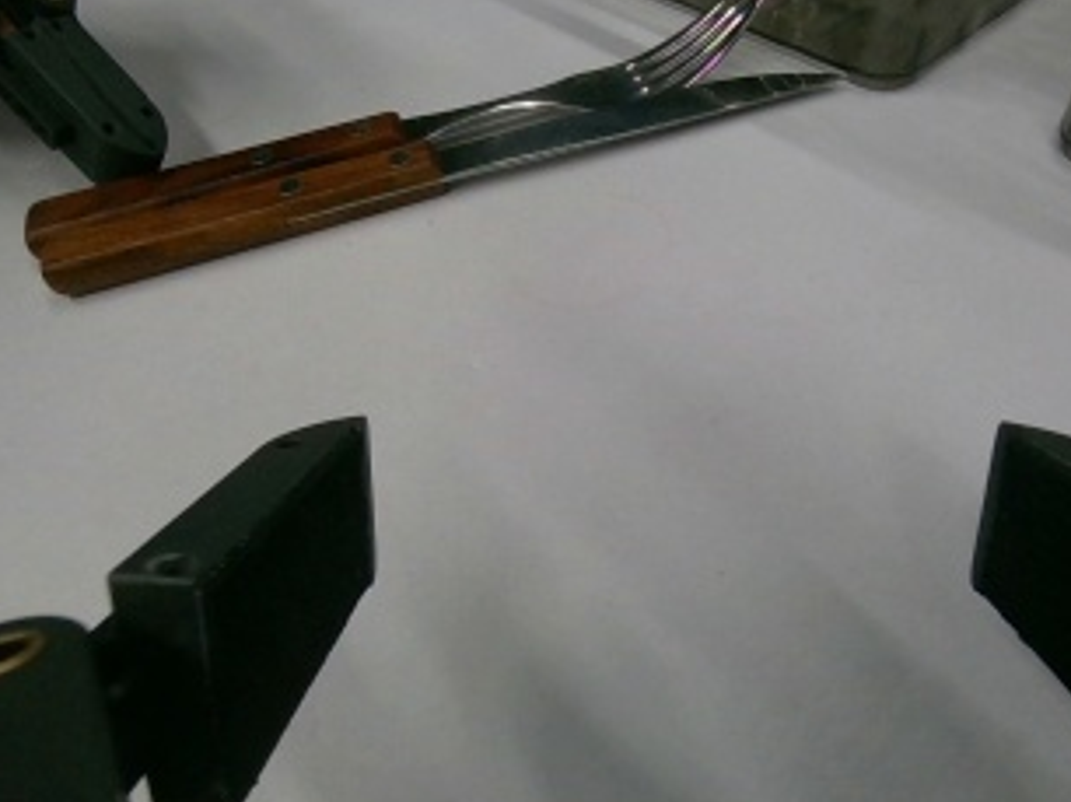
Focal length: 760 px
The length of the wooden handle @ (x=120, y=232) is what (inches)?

3.8 in

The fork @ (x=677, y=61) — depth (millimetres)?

212 mm

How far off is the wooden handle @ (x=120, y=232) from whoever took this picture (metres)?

0.183 m

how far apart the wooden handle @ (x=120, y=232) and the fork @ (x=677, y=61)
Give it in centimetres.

15.1 cm

